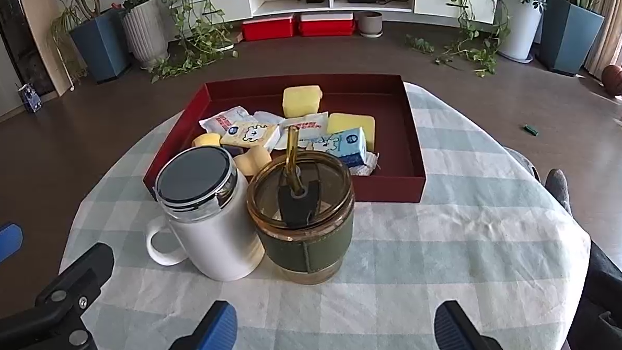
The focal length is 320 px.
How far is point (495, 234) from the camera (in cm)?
34.3
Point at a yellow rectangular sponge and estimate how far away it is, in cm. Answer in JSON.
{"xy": [300, 100], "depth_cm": 47.8}
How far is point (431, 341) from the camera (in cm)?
27.5
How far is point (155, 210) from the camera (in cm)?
38.5
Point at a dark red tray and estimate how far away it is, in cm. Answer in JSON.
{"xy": [399, 180], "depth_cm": 34.7}
